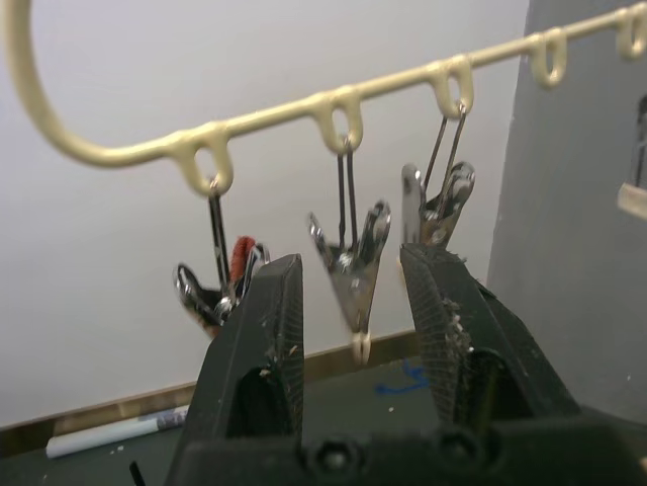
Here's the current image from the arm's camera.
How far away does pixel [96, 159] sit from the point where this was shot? 0.117 metres
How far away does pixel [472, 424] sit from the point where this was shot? 0.067 metres
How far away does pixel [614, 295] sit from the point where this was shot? 0.570 metres
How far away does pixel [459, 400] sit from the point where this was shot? 0.067 metres
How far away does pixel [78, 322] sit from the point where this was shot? 0.637 metres
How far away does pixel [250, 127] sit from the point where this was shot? 0.165 metres
